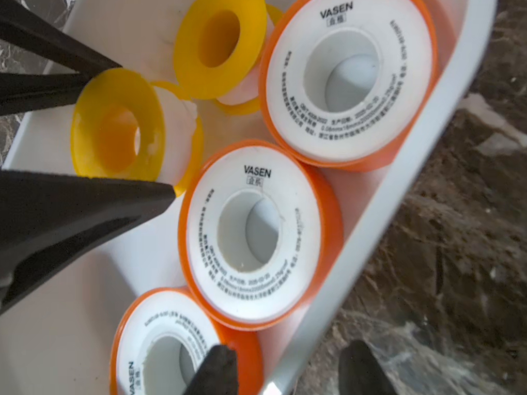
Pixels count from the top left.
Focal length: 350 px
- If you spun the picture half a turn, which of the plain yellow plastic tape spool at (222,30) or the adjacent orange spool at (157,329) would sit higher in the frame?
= the adjacent orange spool
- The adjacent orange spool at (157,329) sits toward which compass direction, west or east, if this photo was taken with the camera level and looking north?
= west
